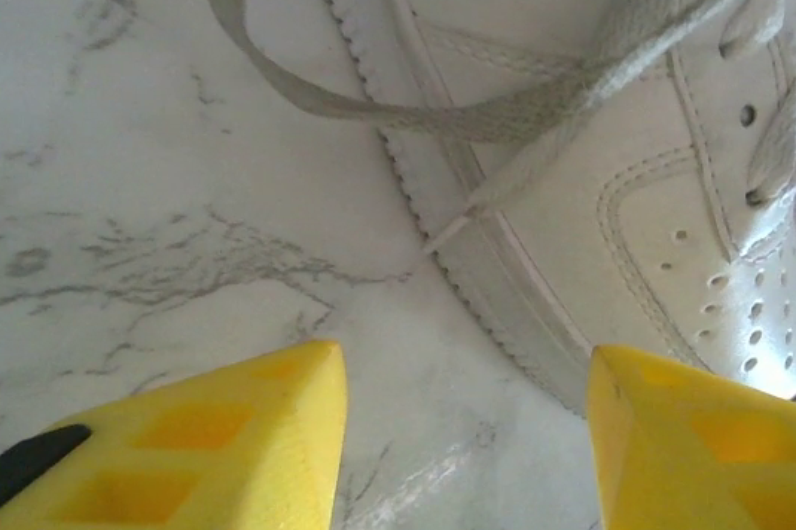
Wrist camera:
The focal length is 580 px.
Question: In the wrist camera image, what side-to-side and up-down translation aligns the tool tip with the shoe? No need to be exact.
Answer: right by 3 centimeters, then up by 1 centimeter

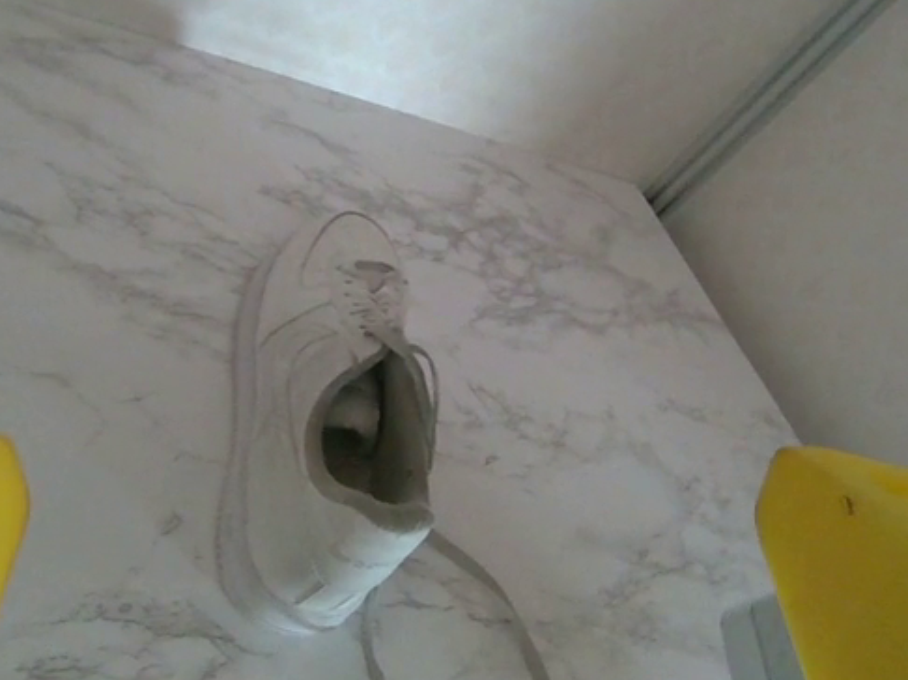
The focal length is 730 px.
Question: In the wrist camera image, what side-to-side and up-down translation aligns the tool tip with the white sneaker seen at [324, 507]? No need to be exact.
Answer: left by 3 centimeters, then down by 17 centimeters

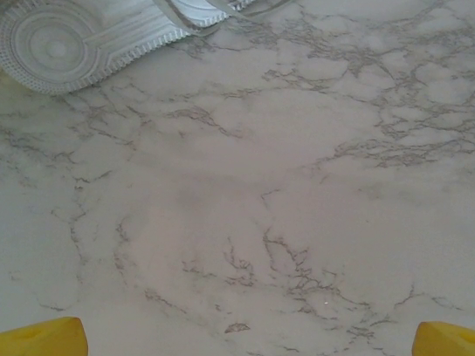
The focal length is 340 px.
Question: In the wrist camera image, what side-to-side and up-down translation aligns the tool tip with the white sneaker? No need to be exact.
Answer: left by 14 centimeters, then up by 8 centimeters

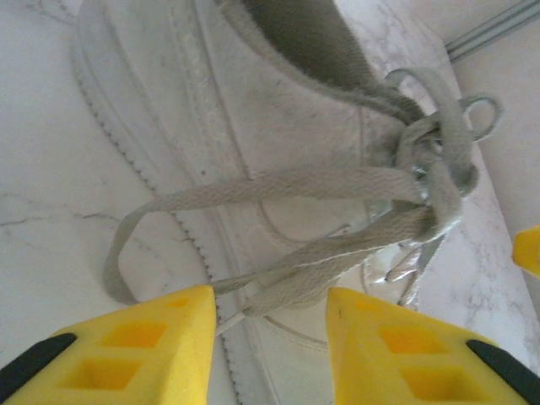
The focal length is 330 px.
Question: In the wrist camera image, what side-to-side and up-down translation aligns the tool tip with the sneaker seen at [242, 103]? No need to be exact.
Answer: left by 1 centimeter, then up by 5 centimeters

